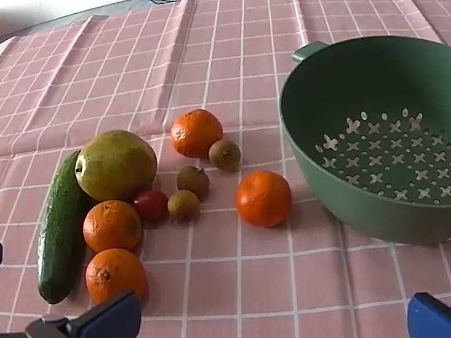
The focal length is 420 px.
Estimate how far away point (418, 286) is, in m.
0.28
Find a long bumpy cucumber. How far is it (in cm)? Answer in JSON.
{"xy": [59, 231], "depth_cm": 29.3}
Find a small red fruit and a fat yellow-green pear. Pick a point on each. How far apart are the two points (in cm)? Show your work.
Small red fruit: pixel (151, 204), depth ≈ 31.9 cm
Fat yellow-green pear: pixel (116, 165), depth ≈ 30.7 cm
Difference in the image plane ≈ 4.0 cm
Depth difference = 31.9 − 30.7 = 1.2 cm
Distance = √(difference in the image plane² + depth difference²) = √(4.0² + 1.2²) = 4.2 cm
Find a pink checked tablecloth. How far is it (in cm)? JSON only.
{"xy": [337, 322], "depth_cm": 26.8}
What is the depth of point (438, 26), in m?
0.51
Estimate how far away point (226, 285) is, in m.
0.29
